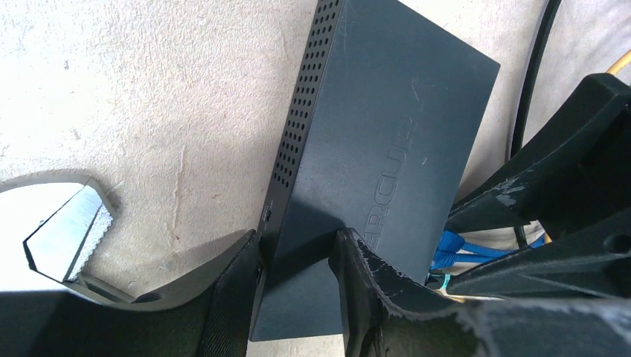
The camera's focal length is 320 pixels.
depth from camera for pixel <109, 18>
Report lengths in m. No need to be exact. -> 0.11 m
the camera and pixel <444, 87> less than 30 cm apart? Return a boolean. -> true
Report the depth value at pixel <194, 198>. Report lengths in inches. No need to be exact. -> 5 in
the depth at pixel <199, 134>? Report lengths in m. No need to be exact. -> 0.13 m
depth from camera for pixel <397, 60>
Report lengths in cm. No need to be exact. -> 13 cm
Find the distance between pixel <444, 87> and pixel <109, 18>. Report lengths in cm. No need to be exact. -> 14 cm
